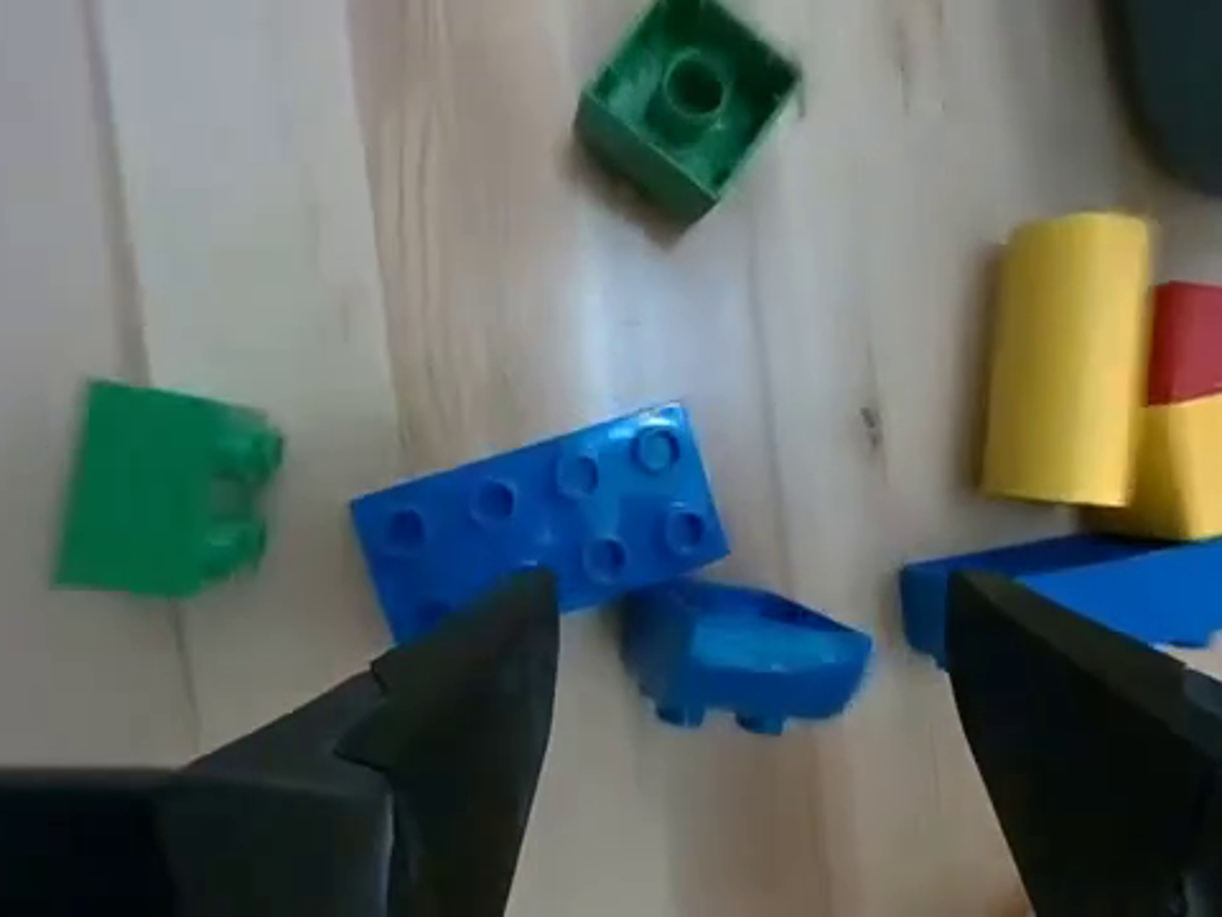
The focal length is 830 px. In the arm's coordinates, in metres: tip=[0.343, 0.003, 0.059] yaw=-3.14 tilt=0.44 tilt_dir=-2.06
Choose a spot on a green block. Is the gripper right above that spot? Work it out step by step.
Green block: pixel (161, 485)
Spot straight below the gripper: (677, 572)
Error right in the picture ≈ -0.082 m
Error up in the picture ≈ 0.015 m
Picture right, in the arm's axes = (cos(yaw), sin(yaw)) = (cos(-3.14), sin(-3.14)) = (-1.000, -0.002)
Picture up, in the arm's axes = (-sin(yaw), cos(yaw)) = (0.002, -1.000)
Move = error right × picture right + error up × picture up = -0.082 × (-1.000, -0.002) + 0.015 × (0.002, -1.000) = (0.082, -0.015) m
Goal = tip + move = (0.343, 0.003) + (0.082, -0.015) = (0.425, -0.012) m
Distance to move = √(0.082² + (-0.015)²) = 0.083 m
Lined up (within 0.02 m)? 0.083 ≥ 0.02, so no
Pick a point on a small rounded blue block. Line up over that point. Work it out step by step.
Small rounded blue block: pixel (752, 655)
Spot straight below the gripper: (677, 572)
Error right in the picture ≈ 0.008 m
Error up in the picture ≈ -0.011 m
Picture right, in the arm's axes = (cos(yaw), sin(yaw)) = (cos(-3.14), sin(-3.14)) = (-1.000, -0.002)
Picture up, in the arm's axes = (-sin(yaw), cos(yaw)) = (0.002, -1.000)
Move = error right × picture right + error up × picture up = 0.008 × (-1.000, -0.002) + (-0.011) × (0.002, -1.000) = (-0.008, 0.011) m
Goal = tip + move = (0.343, 0.003) + (-0.008, 0.011) = (0.335, 0.014) m
Distance to move = √((-0.008)² + 0.011²) = 0.014 m
Lined up before the move (within 0.02 m)? 0.014 < 0.02, so yes
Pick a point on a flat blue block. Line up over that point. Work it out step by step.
Flat blue block: pixel (538, 520)
Spot straight below the gripper: (677, 572)
Error right in the picture ≈ -0.025 m
Error up in the picture ≈ 0.009 m
Picture right, in the arm's axes = (cos(yaw), sin(yaw)) = (cos(-3.14), sin(-3.14)) = (-1.000, -0.002)
Picture up, in the arm's axes = (-sin(yaw), cos(yaw)) = (0.002, -1.000)
Move = error right × picture right + error up × picture up = -0.025 × (-1.000, -0.002) + 0.009 × (0.002, -1.000) = (0.025, -0.009) m
Goal = tip + move = (0.343, 0.003) + (0.025, -0.009) = (0.368, -0.006) m
Distance to move = √(0.025² + (-0.009)²) = 0.027 m
Lined up before the move (within 0.02 m)? 0.027 ≥ 0.02, so no
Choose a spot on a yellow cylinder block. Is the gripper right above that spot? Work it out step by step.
Yellow cylinder block: pixel (1062, 357)
Spot straight below the gripper: (677, 572)
Error right in the picture ≈ 0.082 m
Error up in the picture ≈ 0.043 m
Picture right, in the arm's axes = (cos(yaw), sin(yaw)) = (cos(-3.14), sin(-3.14)) = (-1.000, -0.002)
Picture up, in the arm's axes = (-sin(yaw), cos(yaw)) = (0.002, -1.000)
Move = error right × picture right + error up × picture up = 0.082 × (-1.000, -0.002) + 0.043 × (0.002, -1.000) = (-0.082, -0.043) m
Goal = tip + move = (0.343, 0.003) + (-0.082, -0.043) = (0.261, -0.040) m
Distance to move = √((-0.082)² + (-0.043)²) = 0.093 m
Lined up (within 0.02 m)? 0.093 ≥ 0.02, so no
